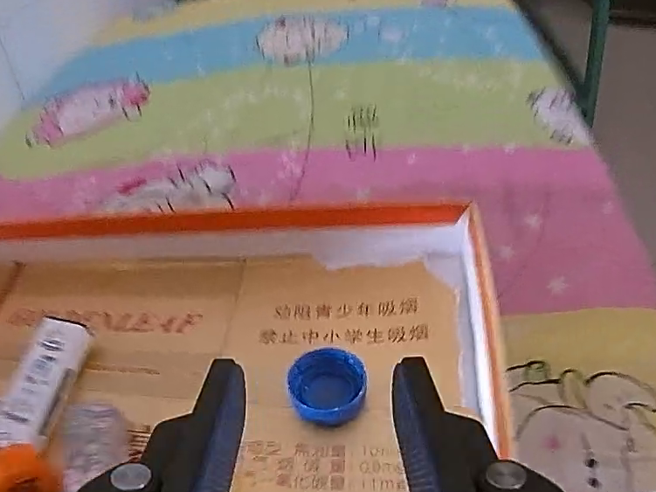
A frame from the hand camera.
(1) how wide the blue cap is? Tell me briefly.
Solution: Probably around 0.030 m.
